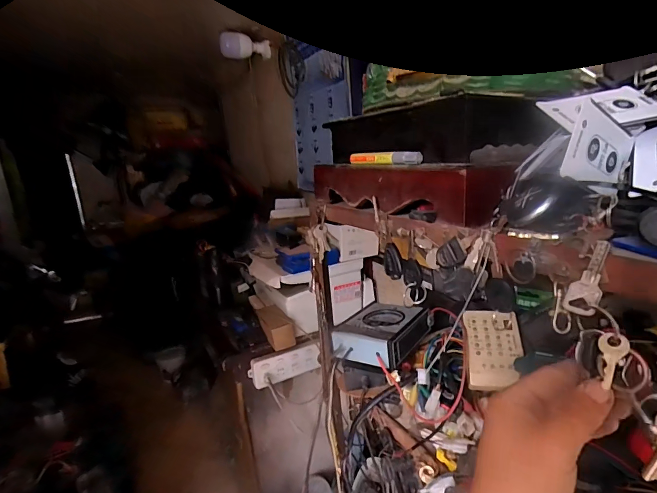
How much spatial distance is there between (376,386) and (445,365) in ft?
0.41

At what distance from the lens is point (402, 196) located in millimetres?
425

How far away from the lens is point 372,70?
51.1 centimetres

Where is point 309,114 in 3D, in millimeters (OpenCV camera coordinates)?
(-62, -473, 1383)

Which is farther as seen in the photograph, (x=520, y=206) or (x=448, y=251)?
(x=448, y=251)

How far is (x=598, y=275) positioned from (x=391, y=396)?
0.40 m

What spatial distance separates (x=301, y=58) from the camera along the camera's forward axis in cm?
137.6

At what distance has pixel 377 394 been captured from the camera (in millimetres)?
572

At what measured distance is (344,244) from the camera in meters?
1.09

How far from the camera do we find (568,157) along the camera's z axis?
0.796 feet

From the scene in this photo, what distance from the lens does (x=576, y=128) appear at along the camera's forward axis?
0.786 feet

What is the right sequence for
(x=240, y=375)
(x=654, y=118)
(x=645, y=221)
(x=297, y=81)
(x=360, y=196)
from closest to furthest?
1. (x=645, y=221)
2. (x=654, y=118)
3. (x=360, y=196)
4. (x=240, y=375)
5. (x=297, y=81)

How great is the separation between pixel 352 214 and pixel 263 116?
139.6cm

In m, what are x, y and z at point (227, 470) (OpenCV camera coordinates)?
(-0.398, 0.898, 1.589)

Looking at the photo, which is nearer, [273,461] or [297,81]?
[273,461]

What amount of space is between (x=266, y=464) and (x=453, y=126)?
1.11 m

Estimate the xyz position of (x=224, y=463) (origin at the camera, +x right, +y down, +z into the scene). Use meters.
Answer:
(-0.418, 0.882, 1.611)

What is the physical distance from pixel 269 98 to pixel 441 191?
58.72 inches

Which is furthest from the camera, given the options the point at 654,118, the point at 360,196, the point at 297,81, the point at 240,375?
the point at 297,81

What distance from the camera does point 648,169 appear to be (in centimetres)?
25.2

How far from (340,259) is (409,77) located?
68.8 cm

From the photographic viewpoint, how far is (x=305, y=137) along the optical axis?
148.2 cm

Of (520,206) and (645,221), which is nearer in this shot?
(645,221)
